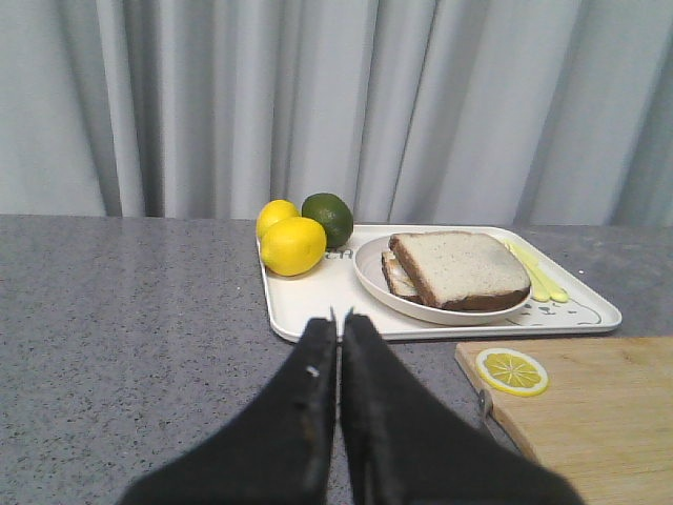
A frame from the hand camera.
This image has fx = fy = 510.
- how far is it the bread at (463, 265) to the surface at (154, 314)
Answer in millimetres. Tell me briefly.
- Roughly 313 mm in a straight line.
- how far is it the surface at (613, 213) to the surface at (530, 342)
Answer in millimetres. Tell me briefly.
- Roughly 527 mm in a straight line.
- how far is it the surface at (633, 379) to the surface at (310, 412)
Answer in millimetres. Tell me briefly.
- Roughly 456 mm in a straight line.
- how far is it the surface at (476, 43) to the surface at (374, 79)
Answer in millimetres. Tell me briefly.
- Roughly 177 mm in a straight line.
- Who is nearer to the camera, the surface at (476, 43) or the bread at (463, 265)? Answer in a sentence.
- The bread at (463, 265) is closer to the camera.
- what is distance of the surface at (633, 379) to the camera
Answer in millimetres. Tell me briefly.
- Close to 442 mm.
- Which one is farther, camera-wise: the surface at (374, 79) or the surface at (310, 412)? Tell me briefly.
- The surface at (374, 79), I'd say.
